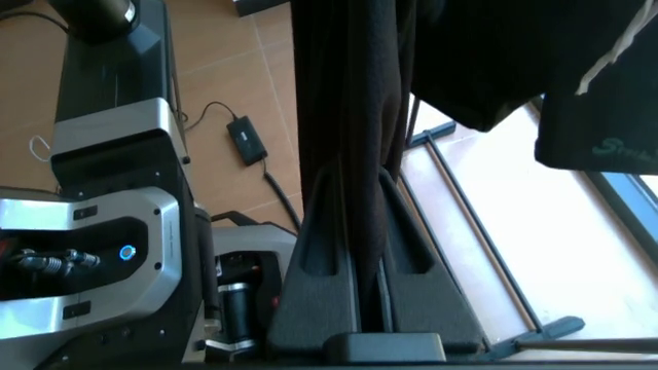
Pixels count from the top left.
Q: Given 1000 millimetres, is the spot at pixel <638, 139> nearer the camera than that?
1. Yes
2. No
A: 1
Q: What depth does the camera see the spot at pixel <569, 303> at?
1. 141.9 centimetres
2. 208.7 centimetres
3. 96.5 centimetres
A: 3
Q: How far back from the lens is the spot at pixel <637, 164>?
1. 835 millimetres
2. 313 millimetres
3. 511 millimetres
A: 3
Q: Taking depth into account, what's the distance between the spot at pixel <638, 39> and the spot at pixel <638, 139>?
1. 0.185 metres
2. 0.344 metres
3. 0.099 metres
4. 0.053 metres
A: 1
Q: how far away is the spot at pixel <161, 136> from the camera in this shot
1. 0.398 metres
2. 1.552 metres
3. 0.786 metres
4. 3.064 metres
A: 1
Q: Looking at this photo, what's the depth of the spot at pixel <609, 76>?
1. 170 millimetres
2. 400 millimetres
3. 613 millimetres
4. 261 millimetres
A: 2
